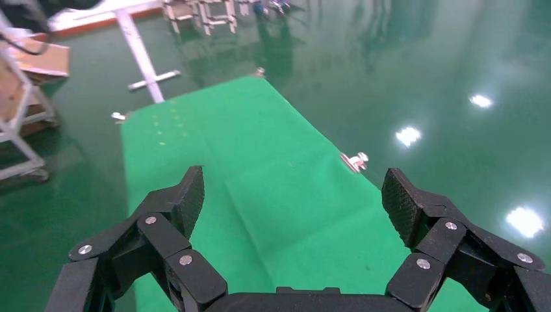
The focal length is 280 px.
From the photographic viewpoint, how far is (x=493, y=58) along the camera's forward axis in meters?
2.204

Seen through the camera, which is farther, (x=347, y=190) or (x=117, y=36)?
(x=117, y=36)

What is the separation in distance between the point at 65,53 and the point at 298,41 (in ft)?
9.329

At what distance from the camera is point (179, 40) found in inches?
144.16

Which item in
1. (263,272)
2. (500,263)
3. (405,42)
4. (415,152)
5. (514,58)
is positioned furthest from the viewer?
(405,42)

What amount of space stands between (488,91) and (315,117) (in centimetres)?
118.2

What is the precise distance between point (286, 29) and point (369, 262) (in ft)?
10.712

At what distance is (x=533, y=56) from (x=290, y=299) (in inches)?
115.61

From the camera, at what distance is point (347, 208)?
2.189 ft

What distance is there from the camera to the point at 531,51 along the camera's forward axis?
218.2 centimetres

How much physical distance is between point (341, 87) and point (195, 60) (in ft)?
5.756

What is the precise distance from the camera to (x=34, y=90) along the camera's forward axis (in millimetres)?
2198

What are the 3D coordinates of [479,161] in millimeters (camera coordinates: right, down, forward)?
(1087, 13, 1514)

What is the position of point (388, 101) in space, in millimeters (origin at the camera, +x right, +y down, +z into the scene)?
(810, -420, 2065)

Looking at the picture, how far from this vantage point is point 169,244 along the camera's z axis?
89 mm

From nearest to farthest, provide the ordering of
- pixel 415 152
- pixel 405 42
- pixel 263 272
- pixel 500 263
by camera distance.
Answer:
pixel 500 263 < pixel 263 272 < pixel 415 152 < pixel 405 42

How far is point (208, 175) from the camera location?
82.8 centimetres

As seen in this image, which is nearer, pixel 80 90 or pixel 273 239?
pixel 273 239

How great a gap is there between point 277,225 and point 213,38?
11.199ft

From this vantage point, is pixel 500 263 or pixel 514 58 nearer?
pixel 500 263

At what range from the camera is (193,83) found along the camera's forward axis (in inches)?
109.26

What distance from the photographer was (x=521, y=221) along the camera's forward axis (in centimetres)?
121.5

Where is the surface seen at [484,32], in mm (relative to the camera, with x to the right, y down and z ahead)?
(1874, -1150, 2540)
